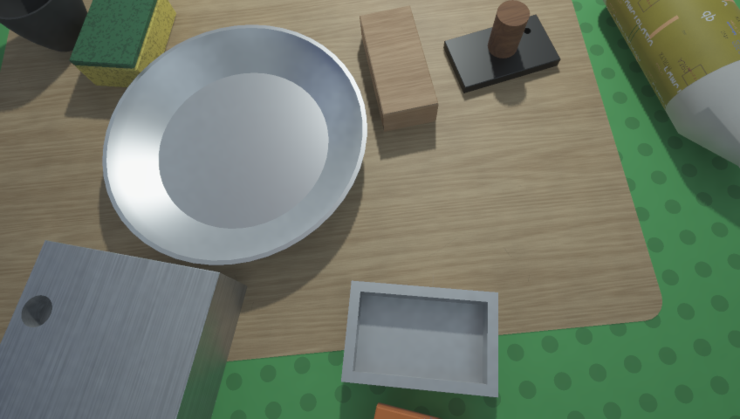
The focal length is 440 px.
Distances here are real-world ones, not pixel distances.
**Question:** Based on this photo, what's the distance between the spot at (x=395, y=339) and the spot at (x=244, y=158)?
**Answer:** about 18.9 centimeters

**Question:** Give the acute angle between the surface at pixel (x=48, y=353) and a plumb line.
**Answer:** about 90°

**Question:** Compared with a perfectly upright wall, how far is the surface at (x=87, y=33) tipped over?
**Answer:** about 90°

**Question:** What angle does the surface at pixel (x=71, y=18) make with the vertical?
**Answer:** about 11°

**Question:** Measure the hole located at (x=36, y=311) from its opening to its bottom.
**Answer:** about 1.5 centimeters

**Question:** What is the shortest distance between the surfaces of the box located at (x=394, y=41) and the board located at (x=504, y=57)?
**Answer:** about 2.5 centimeters

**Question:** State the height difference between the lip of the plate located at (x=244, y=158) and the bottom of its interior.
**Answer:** about 2.2 centimeters

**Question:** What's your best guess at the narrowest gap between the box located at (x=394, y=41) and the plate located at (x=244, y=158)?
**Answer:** about 1.3 centimeters

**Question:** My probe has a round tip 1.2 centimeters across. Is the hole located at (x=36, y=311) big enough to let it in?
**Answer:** yes

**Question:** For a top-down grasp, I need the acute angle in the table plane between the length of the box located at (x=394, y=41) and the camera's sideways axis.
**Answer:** about 79°

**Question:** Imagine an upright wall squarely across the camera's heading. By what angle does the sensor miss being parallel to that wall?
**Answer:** about 71°

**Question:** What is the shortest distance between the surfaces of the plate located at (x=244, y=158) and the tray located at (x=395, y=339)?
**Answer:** about 4.5 centimeters

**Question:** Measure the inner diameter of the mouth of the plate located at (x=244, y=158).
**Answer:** about 20.5 centimeters

